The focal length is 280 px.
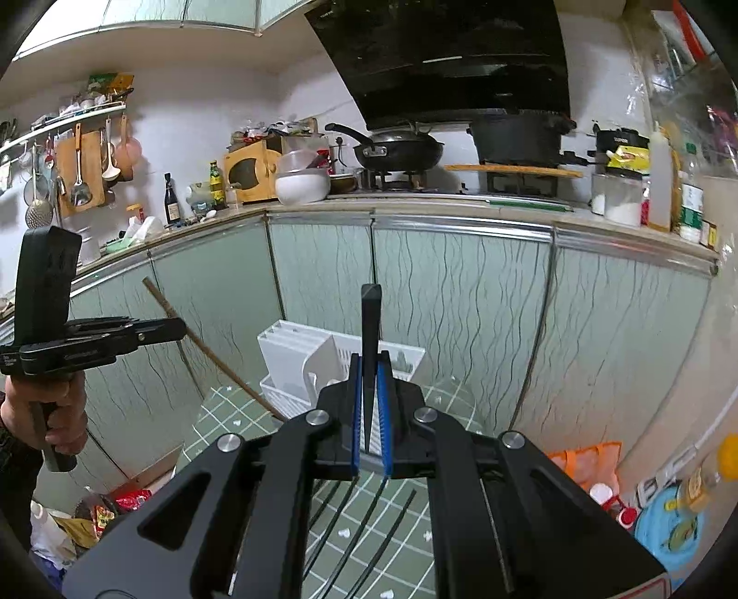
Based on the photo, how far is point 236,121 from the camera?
4.077 feet

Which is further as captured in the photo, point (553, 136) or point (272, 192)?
point (272, 192)

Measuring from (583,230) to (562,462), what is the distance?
20.40 inches

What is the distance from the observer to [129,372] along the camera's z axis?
0.60 meters

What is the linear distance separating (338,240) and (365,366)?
720mm

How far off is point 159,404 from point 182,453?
0.47 m

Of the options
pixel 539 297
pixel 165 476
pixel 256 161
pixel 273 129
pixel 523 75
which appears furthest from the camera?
pixel 256 161

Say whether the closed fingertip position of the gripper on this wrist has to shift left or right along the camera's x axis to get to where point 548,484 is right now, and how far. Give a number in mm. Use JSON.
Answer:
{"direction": "right", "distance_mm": 45}

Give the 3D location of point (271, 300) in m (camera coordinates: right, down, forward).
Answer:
(-0.366, 0.022, 1.060)

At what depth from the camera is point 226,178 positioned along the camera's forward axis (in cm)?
126.7

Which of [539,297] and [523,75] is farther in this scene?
[523,75]

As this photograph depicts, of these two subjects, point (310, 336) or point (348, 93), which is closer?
point (310, 336)

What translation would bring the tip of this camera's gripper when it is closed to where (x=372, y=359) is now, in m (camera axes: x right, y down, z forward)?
(0.002, -0.011, -0.019)

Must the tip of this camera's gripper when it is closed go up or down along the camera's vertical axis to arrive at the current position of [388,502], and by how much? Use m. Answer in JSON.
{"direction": "down", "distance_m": 0.253}

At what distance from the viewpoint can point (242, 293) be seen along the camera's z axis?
94.3 cm

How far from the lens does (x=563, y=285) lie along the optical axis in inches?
18.96

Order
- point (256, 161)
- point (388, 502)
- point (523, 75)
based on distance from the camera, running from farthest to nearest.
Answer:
point (256, 161)
point (523, 75)
point (388, 502)

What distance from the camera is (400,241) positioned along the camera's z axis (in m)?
0.69

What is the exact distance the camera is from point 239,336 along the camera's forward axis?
37.68 inches

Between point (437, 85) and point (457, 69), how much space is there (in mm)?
118

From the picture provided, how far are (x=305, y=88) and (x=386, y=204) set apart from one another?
1209 mm

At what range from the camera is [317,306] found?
966mm

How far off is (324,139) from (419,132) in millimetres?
649

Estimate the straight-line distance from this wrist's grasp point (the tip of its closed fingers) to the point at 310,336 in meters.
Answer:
0.28

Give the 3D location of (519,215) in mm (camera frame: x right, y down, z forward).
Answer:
(313, -162, 504)

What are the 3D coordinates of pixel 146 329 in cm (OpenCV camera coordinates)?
(-16.7, 2.7, 16.8)

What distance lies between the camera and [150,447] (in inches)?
25.48
